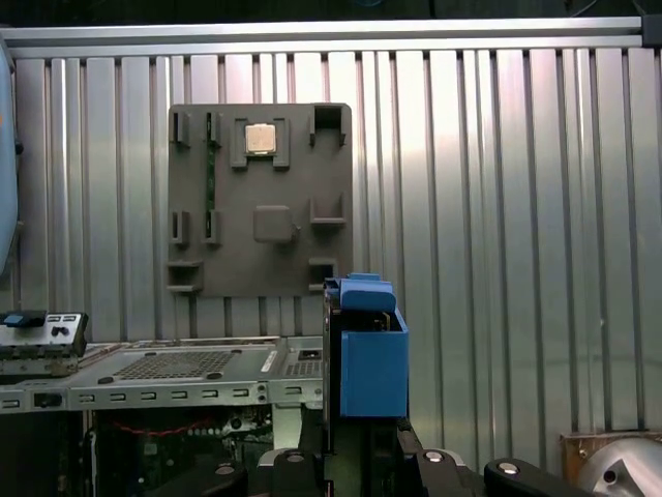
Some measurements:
Q: How far is pixel (274,88) from where the picture was taken, in cm? Leave out the unit.
A: 46.7
Q: Checking: how far is pixel (630,324) from my camera right now, in cm? Leave out the unit.
A: 47.3
Q: Estimate, in the real 3D scene, the distance from pixel (523,264) to pixel (306,173). (Unit: cm) Leave out the unit.
A: 27.1
Q: How far are pixel (347,385) and pixel (630,324) from each other, in cm? Leave out the unit.
A: 49.5
Q: Please compute the straight-line distance between pixel (540,269) and pixel (215,437). (Unit: cm) Leave out the unit.
A: 41.0
Q: Which one is more in the foreground, pixel (523,264) or pixel (347,385)?
A: pixel (347,385)
Q: How far does pixel (306,173) lie from the point of view of this shot, in cm? Leave out the unit.
A: 45.8
Q: Please report the distance between the lens and pixel (540,269). (Unit: cm) Leave out the unit.
A: 47.1
